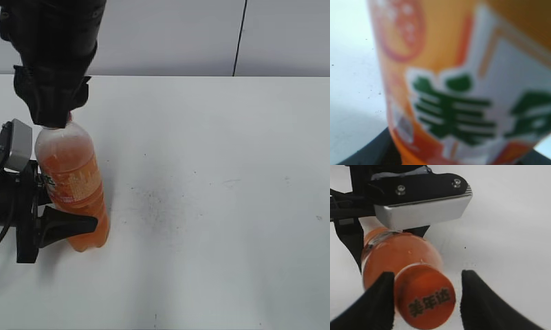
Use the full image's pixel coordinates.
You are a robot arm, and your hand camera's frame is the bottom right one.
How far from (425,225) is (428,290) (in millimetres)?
72

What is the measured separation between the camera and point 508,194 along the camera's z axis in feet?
1.35

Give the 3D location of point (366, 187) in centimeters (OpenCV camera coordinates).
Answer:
(-5.0, -4.1, 15.9)

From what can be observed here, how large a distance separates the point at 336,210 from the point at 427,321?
15.1cm

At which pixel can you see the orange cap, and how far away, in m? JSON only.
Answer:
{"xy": [426, 302], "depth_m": 0.116}

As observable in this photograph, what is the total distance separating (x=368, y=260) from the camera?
16.2 centimetres

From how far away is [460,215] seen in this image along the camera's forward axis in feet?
0.62

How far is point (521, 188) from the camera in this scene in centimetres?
41.7

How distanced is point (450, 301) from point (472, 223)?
285 mm

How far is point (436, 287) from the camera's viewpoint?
11.8 cm

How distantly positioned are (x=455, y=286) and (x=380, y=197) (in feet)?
0.87

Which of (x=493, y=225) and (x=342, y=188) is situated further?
(x=493, y=225)

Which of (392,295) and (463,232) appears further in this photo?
(463,232)

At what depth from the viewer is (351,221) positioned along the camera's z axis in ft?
0.76

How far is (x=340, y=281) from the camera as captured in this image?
0.33 m

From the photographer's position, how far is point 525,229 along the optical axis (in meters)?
0.43

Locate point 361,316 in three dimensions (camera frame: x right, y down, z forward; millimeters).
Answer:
(-26, 23, 79)

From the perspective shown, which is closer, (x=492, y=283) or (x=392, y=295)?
(x=392, y=295)
